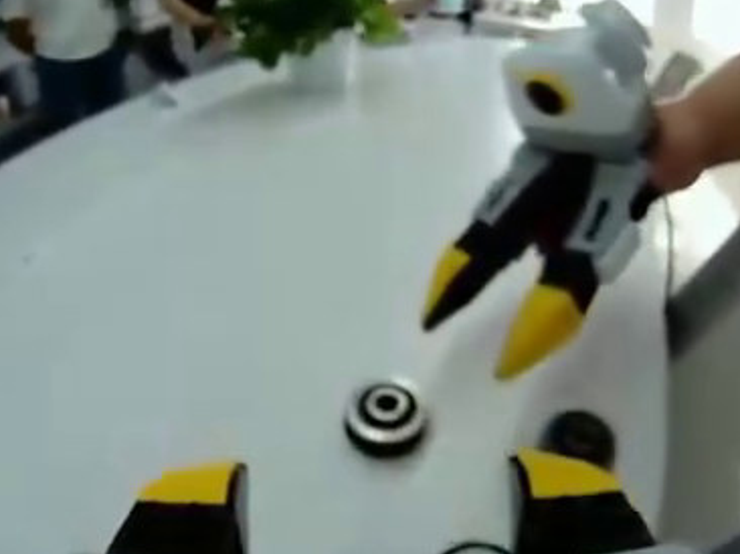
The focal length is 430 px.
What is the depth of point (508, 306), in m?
0.294
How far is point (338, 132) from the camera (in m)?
0.600
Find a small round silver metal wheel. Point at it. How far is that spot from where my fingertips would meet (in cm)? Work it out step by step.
Where the fingertips would meet: at (382, 465), depth ≈ 11.6 cm
Small round silver metal wheel: at (385, 419), depth ≈ 20.2 cm
Forward = object depth - fingertip depth = 20.2 - 11.6 = 8.6 cm
Right of the fingertips ≈ 0.4 cm
Down from the fingertips ≈ 1.8 cm
Distance = √(forward² + right² + down²) = √(8.6² + 0.4² + 1.8²) = 8.8 cm
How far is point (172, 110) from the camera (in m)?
0.816
